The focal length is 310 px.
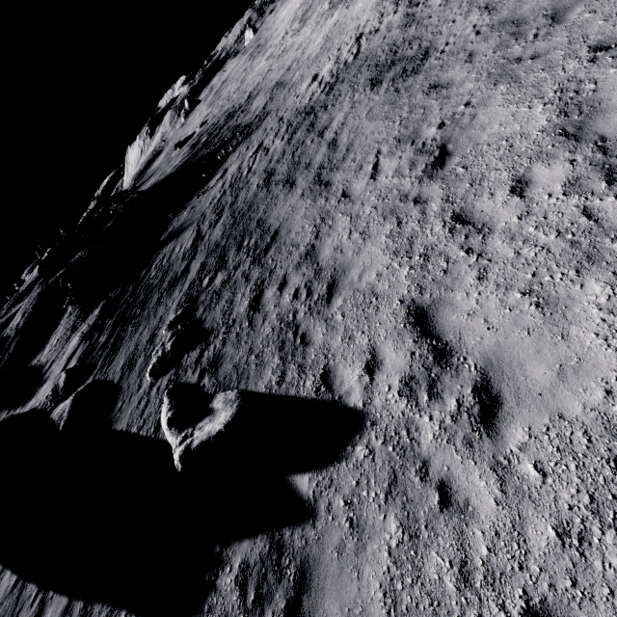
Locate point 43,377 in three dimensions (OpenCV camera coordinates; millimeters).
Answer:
(-15588, 4060, 18172)

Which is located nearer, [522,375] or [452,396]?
[522,375]

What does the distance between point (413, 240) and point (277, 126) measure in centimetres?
1507

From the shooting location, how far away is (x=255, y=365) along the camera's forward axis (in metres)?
7.71

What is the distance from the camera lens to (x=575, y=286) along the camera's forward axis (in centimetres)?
418

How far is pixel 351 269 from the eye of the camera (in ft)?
24.2

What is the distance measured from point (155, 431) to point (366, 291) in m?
7.15

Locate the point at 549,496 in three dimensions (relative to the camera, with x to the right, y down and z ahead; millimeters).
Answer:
(2613, 2037, 3352)

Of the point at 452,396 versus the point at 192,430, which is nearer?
the point at 452,396

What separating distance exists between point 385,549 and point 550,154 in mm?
6855

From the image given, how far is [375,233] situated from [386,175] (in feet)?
6.81

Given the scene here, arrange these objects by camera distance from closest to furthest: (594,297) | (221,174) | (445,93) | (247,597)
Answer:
(594,297), (247,597), (445,93), (221,174)

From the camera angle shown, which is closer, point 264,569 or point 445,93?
point 264,569

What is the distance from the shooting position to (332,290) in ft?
24.4

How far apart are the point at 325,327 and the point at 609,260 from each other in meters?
4.72

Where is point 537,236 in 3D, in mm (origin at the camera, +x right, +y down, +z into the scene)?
(3607, -1131, 4859)

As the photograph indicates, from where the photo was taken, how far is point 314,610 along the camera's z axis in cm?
421

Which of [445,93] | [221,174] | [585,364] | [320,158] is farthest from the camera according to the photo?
[221,174]

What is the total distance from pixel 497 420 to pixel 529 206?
3.62 metres

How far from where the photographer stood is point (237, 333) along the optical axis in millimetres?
8977

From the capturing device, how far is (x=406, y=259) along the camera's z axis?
640 cm

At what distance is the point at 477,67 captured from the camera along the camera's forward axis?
8188 millimetres

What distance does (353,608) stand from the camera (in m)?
3.96
